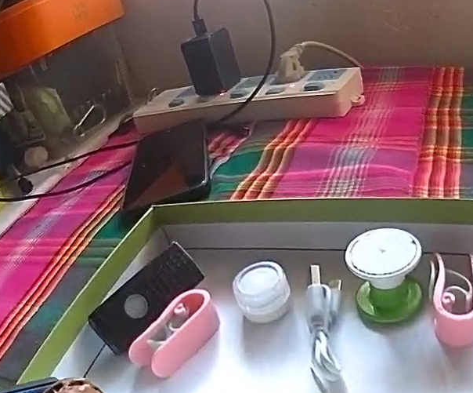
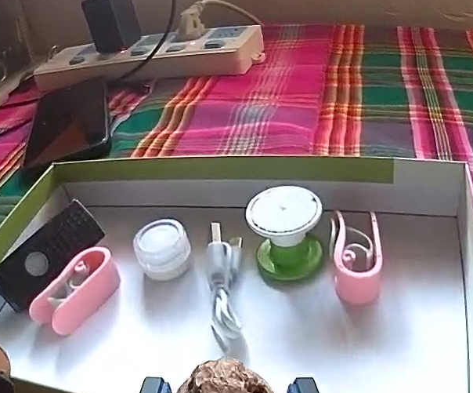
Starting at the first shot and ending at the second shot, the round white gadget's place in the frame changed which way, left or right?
left
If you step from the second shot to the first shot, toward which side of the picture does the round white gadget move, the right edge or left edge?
right edge
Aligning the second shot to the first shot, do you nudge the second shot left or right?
right
